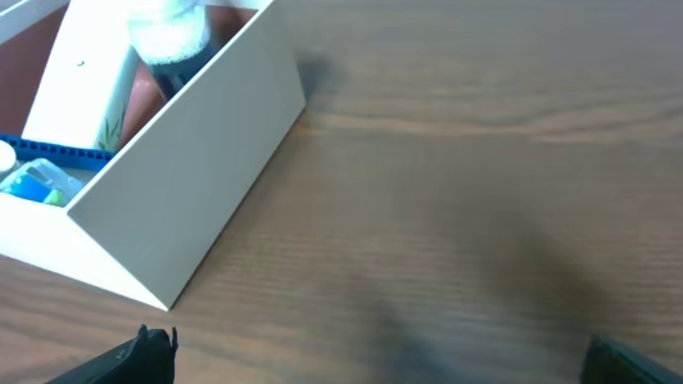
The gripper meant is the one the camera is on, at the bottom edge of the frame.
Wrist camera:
- Find the left/right offset of the bottle at pixel 168,25 relative to the tips of the gripper.
A: 11.3 centimetres left
B: 11.3 centimetres right
- A
- For the gripper to line up with the bottle at pixel 168,25, what vertical move in the gripper's frame is needed?
A: 7.1 centimetres up
B: 7.1 centimetres down
- A
- How much does the wrist need to advance for the fingertips to be even with the bottle at pixel 168,25?
A: 17.5 centimetres
B: 73.0 centimetres
C: 35.7 centimetres
D: 8.5 centimetres
- A
